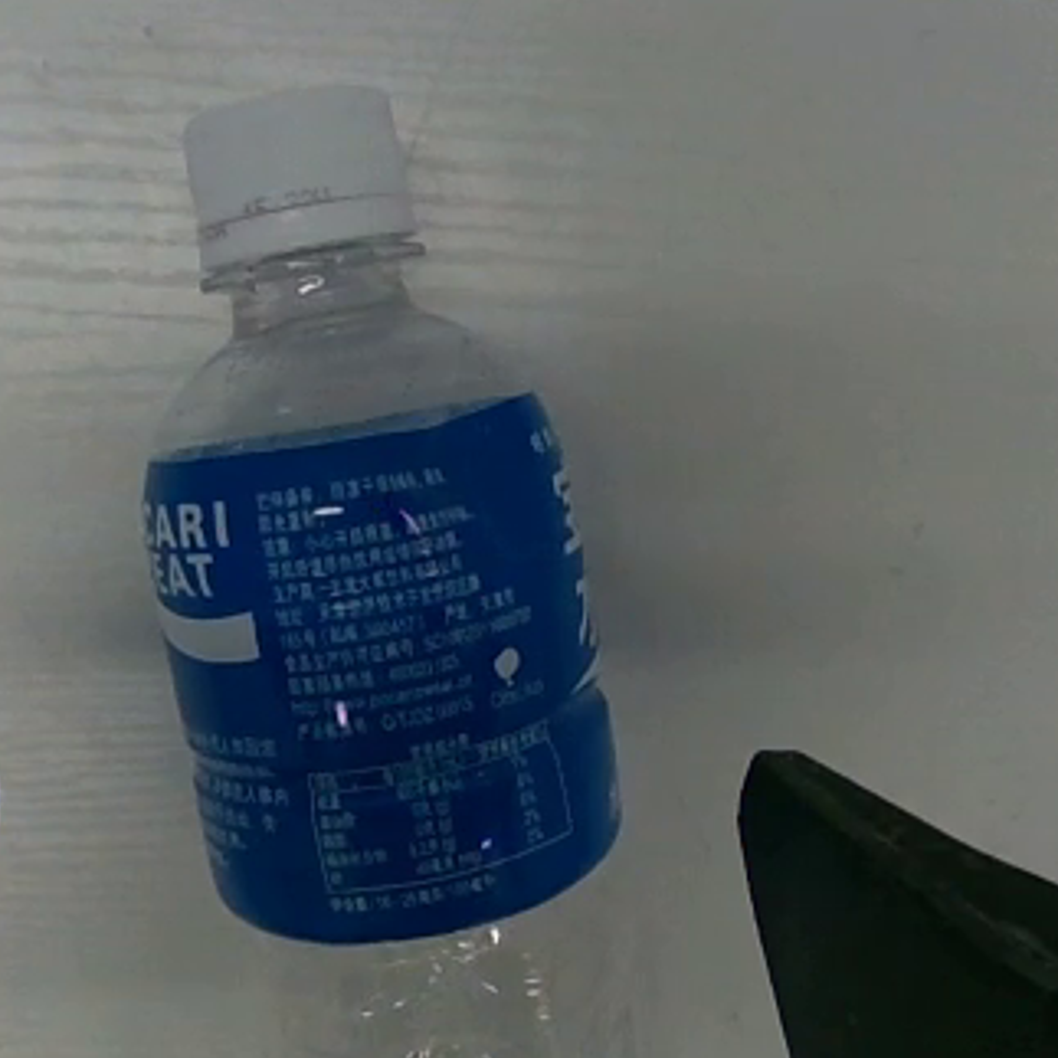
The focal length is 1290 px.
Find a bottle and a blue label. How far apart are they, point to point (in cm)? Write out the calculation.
Bottle: at (355, 506), depth ≈ 15.9 cm
Blue label: at (371, 587), depth ≈ 16.1 cm
Difference across the image ≈ 1.0 cm
Depth difference = 16.1 - 15.9 = 0.2 cm
Distance = √(difference across the image² + depth difference²) = √(1.0² + 0.2²) = 1.0 cm
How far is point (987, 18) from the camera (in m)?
0.207
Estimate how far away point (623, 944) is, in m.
0.240
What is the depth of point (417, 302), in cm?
21.2
